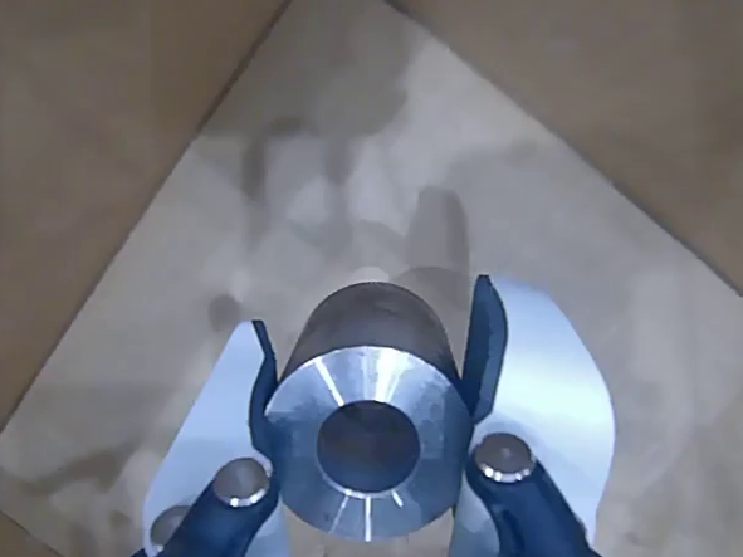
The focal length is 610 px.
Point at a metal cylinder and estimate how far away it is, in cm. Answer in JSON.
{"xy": [365, 448], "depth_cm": 10.9}
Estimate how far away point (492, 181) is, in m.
0.193
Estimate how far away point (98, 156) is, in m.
0.146
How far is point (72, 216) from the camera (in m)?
0.155
